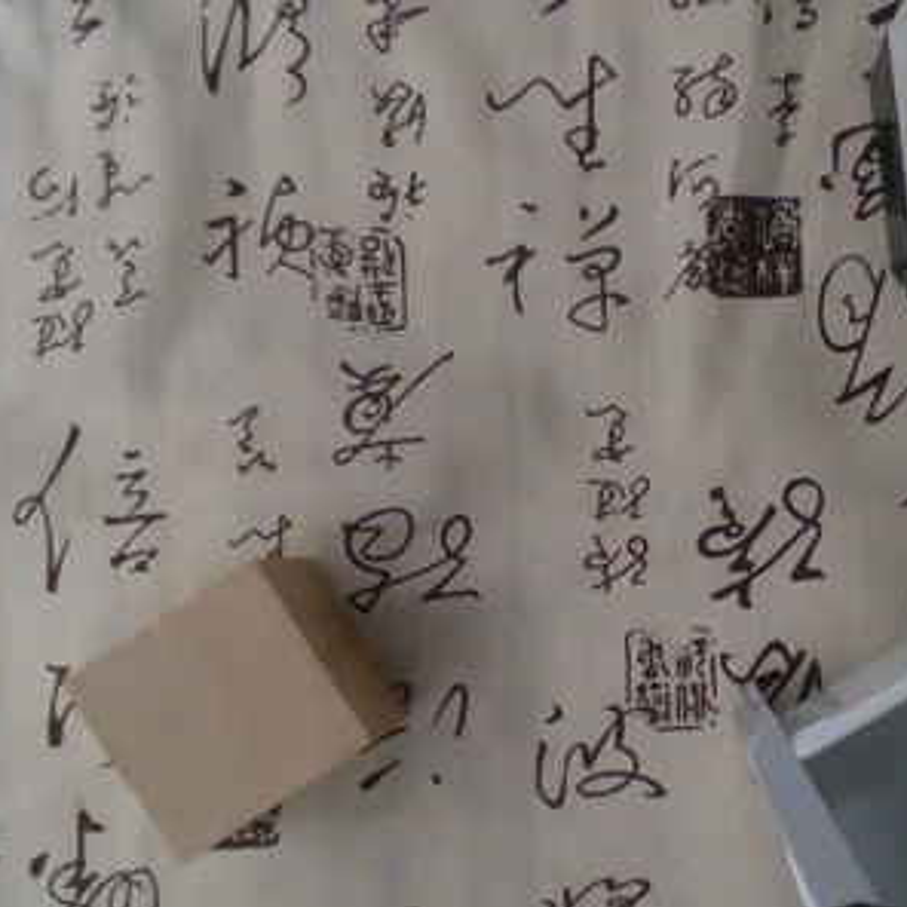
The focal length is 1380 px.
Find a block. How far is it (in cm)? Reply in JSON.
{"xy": [237, 700], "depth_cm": 34.4}
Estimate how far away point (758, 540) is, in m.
0.40
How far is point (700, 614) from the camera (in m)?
0.40
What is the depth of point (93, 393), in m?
0.39
